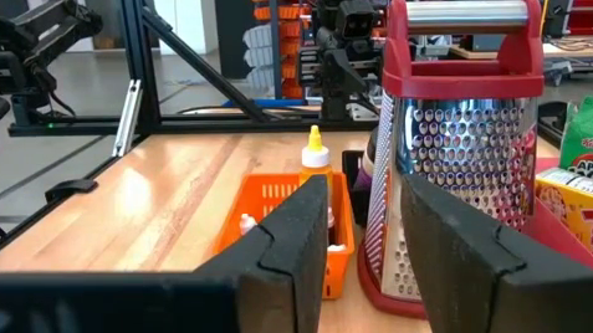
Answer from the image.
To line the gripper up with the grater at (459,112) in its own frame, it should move 9 centimeters right and 4 centimeters down.
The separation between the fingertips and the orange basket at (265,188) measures 36 centimeters.
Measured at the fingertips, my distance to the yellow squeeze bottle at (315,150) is 30 centimeters.
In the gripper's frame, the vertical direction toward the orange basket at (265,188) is down.
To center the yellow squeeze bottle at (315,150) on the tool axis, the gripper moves 2 centimeters left and 11 centimeters down.
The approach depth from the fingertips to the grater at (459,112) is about 18 centimeters.
